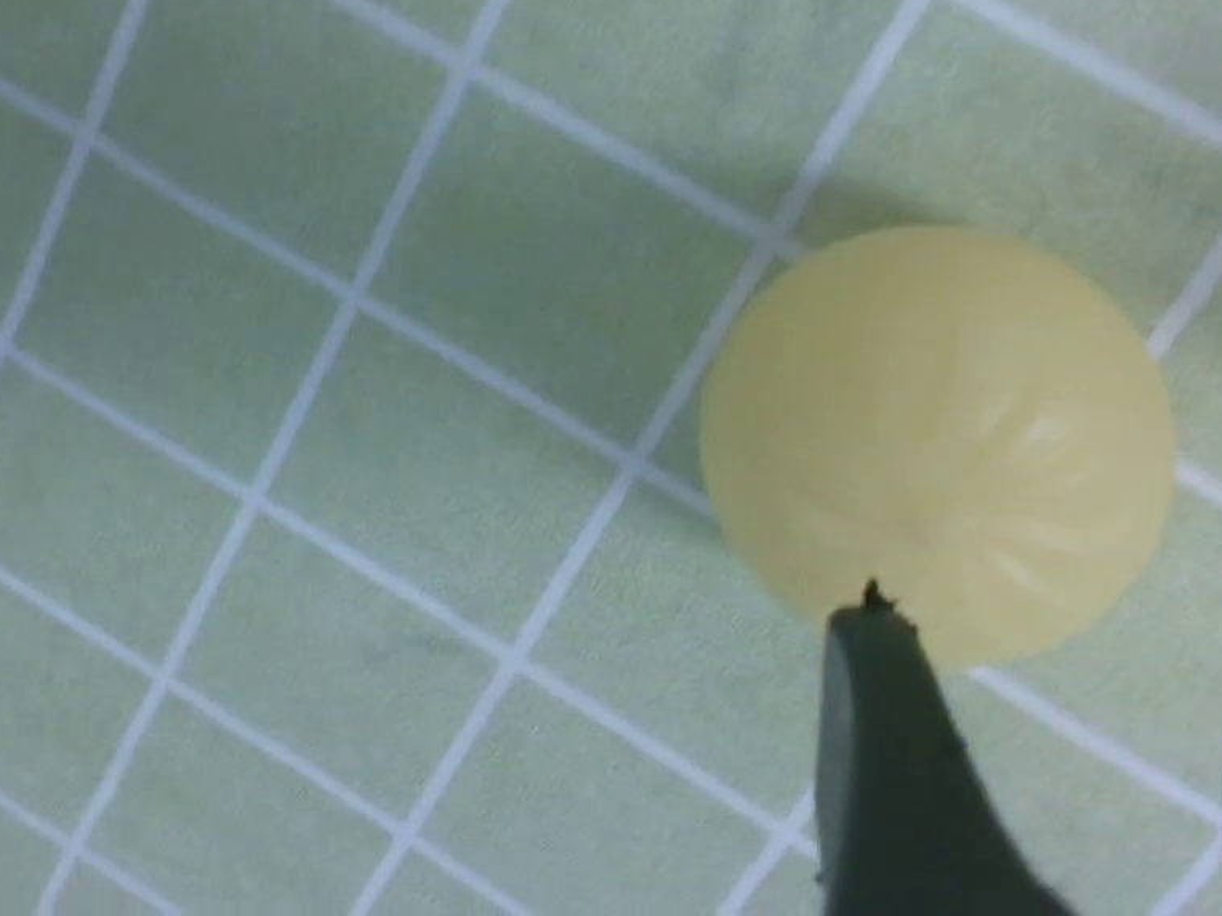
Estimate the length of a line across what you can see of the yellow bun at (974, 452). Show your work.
True size ≈ 5.4 cm
Endpoints: (718, 356), (1163, 524)
Size in the image = √((1163 − 718)² + (524 − 356)²) = 476 px
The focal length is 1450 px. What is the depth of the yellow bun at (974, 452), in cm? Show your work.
Distance = focal length × true size ÷ size in the image = 1450 × 5.4 ÷ 476 = 16.4 cm
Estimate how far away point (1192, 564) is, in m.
0.194
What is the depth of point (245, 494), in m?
0.232
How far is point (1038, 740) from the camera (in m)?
0.206
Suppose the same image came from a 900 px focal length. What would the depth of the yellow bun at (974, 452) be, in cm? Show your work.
Distance = focal length × true size ÷ size in the image = 900 × 5.4 ÷ 476 = 10.2 cm
